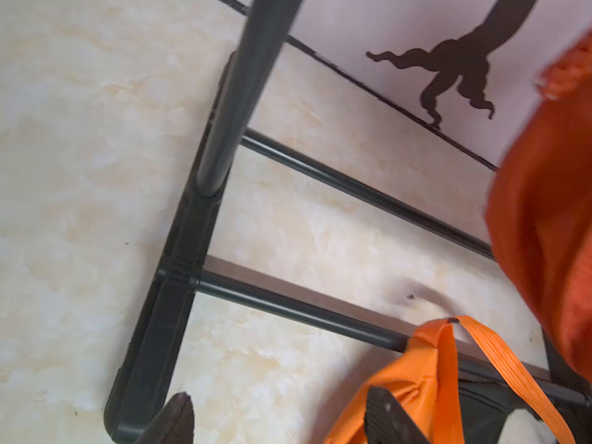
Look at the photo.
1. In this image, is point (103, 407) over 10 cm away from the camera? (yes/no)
yes
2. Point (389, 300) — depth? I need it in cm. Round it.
Its depth is about 37 cm.
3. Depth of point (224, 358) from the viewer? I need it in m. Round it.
0.27 m.
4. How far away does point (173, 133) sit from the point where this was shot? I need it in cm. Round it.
That's 33 cm.
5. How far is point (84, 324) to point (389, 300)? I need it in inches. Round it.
Estimated: 12 in.
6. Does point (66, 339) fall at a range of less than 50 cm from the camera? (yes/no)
yes
